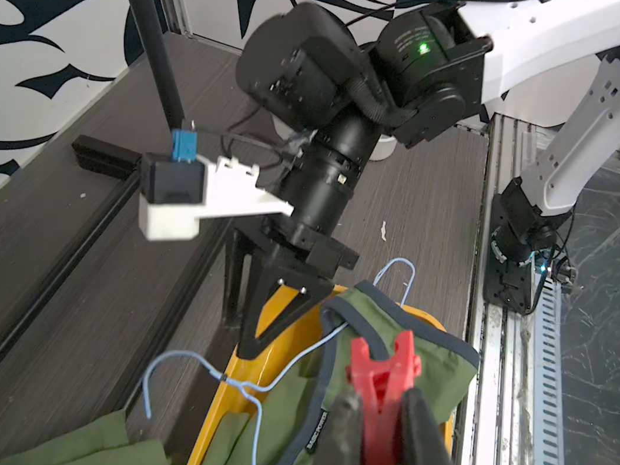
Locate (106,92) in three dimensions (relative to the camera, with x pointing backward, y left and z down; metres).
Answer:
(-0.782, 0.369, -0.250)

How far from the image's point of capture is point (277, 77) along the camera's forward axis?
0.236m

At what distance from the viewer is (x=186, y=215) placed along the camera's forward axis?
256 millimetres

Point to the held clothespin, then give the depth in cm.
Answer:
(382, 370), 9.8 cm

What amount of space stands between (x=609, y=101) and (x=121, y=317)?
0.625 meters

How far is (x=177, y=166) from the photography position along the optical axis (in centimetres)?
24.8

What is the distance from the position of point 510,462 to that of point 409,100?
442 mm

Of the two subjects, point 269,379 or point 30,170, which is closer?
point 269,379

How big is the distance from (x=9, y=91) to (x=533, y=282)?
32.64 inches

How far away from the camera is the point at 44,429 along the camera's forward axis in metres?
0.501

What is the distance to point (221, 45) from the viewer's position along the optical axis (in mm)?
908

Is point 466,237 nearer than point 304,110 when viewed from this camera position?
No

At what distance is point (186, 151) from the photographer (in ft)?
0.852

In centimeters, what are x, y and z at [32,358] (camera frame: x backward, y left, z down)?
(-53.8, 31.7, 13.2)

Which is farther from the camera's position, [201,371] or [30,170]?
[30,170]

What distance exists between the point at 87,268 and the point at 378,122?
481 millimetres

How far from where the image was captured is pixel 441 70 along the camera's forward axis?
25.1 cm

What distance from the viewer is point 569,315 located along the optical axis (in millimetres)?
558
